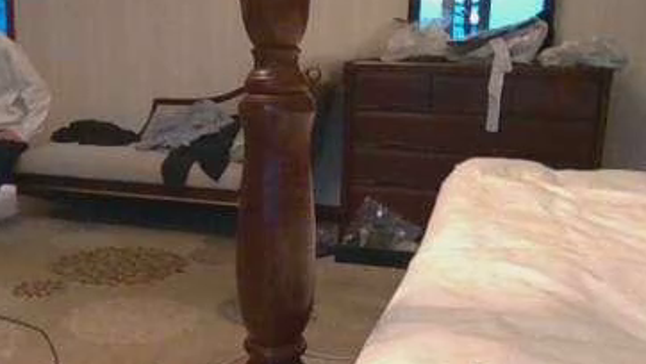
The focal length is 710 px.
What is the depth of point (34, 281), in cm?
280.0
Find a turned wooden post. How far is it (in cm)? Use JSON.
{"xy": [275, 111], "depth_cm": 79.4}
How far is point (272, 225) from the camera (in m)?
0.82
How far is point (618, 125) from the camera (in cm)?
349.9
